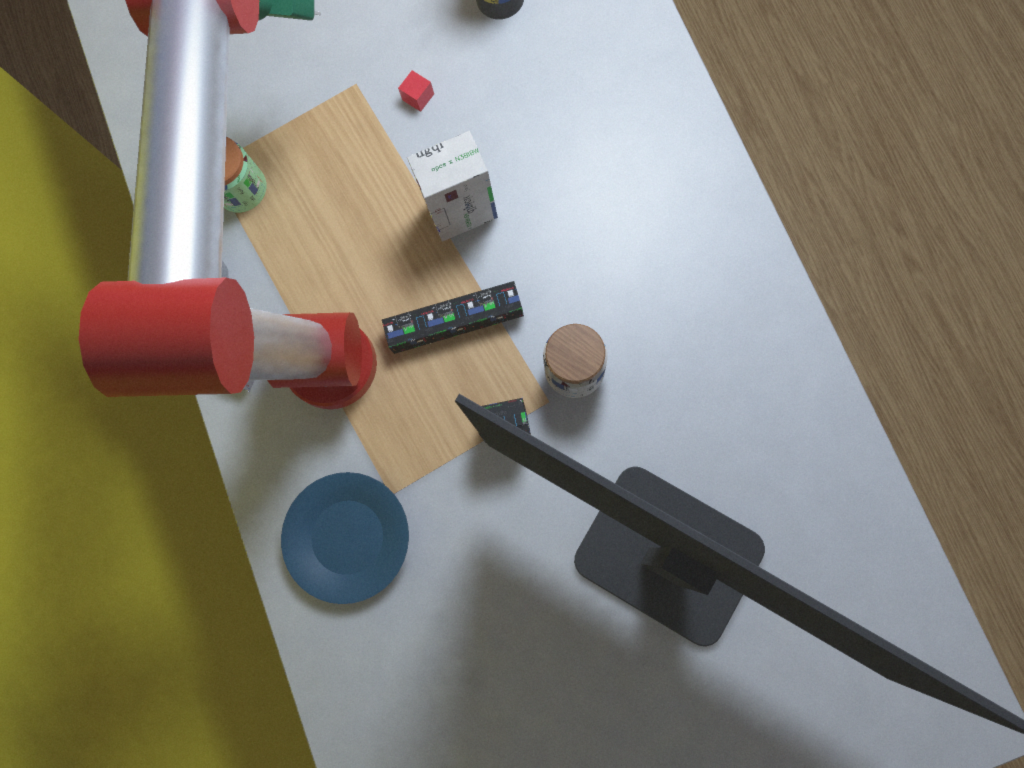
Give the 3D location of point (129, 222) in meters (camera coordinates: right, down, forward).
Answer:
(-0.899, -0.380, 2.041)

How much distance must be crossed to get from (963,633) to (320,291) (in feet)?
3.29

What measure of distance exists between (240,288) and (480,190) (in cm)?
49.2

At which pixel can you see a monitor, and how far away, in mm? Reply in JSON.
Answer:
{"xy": [701, 564], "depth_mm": 908}

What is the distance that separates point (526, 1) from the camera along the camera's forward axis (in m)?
1.36

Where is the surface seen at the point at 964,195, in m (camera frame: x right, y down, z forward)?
(1.081, -0.450, 2.074)

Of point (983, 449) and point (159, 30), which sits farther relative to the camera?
point (983, 449)

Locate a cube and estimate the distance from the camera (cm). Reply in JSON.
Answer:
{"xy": [416, 90], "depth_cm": 130.0}

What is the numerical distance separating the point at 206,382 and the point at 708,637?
0.75 metres

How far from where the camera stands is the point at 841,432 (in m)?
1.20

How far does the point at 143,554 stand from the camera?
4.819 ft

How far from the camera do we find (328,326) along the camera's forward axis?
1.12 metres

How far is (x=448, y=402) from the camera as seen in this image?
4.072 feet

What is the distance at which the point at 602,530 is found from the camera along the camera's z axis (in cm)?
118.6

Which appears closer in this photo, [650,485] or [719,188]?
[650,485]

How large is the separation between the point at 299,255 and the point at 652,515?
2.552ft

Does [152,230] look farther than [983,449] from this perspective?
No

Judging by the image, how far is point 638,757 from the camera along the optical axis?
1138mm

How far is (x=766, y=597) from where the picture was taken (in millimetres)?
867
